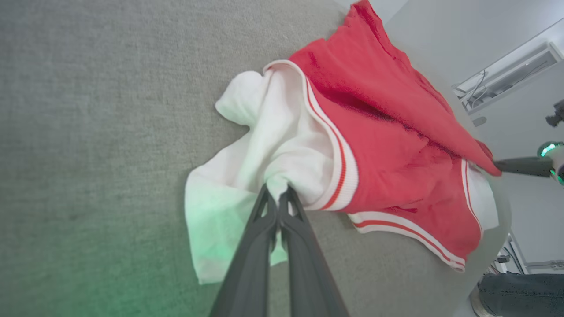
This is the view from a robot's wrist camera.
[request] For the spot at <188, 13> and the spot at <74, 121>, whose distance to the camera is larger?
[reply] spot at <188, 13>
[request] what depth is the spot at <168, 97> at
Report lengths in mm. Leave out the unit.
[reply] 118
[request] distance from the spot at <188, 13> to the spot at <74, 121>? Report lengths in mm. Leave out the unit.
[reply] 107
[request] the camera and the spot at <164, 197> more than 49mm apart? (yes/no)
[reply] Yes
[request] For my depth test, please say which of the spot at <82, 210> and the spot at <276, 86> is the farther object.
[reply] spot at <276, 86>
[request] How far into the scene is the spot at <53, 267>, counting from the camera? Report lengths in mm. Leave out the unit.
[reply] 76
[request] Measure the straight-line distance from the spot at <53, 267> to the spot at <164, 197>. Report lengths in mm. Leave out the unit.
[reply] 45
